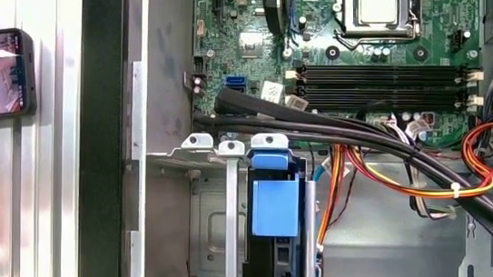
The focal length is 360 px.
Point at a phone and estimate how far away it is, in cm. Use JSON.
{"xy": [13, 86], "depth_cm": 32.2}
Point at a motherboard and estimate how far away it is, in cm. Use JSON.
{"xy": [374, 41], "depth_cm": 30.7}
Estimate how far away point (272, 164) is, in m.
0.165
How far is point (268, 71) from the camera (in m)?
0.310
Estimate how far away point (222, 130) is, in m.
0.259
